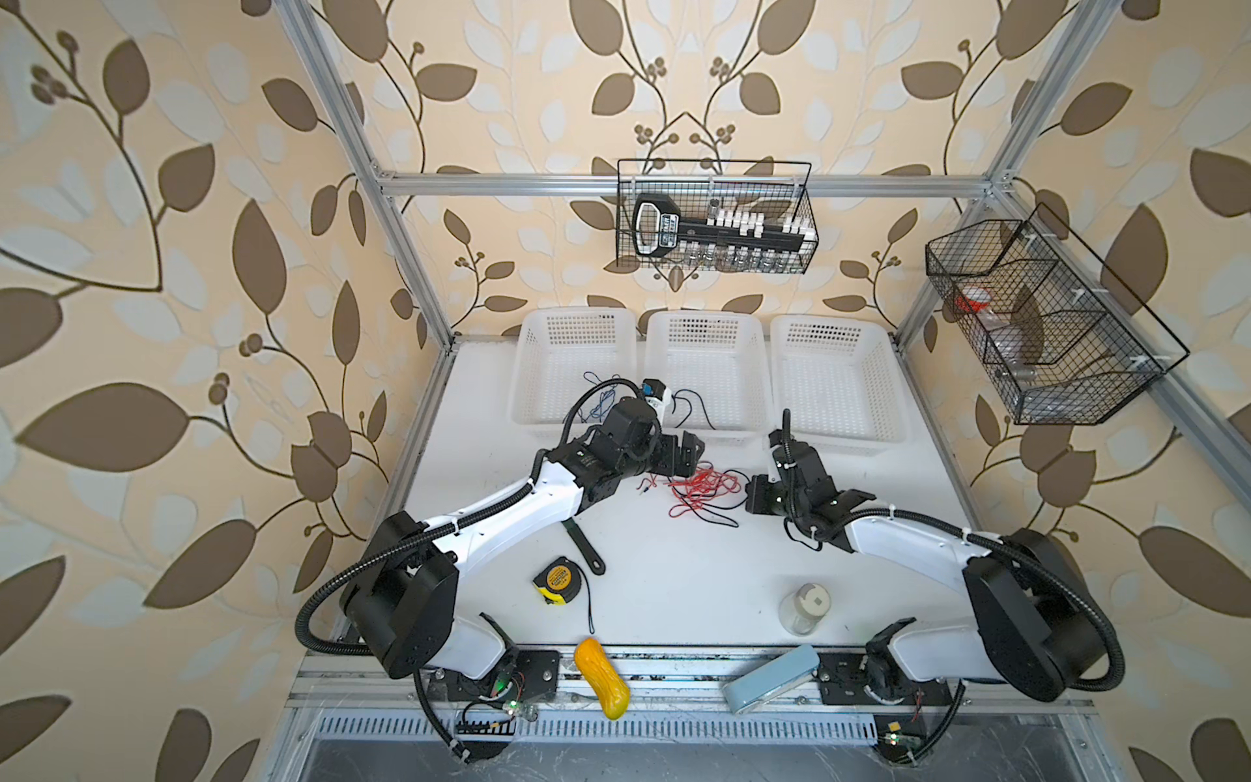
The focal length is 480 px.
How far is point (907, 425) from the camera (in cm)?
93.9
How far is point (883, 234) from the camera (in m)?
1.03
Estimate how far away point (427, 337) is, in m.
1.20
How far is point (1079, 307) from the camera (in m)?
0.72
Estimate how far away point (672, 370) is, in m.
1.16
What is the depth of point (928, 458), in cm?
101.6
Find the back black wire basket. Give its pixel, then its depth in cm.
(672, 214), 83.2 cm
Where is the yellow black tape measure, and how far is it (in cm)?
(561, 580), 81.9 cm
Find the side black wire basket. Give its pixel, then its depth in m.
(1064, 343), 0.736 m
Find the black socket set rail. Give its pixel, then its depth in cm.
(660, 227), 85.4 cm
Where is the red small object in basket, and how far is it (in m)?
(977, 306), 0.827 m
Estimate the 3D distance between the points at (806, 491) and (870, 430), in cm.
43.0
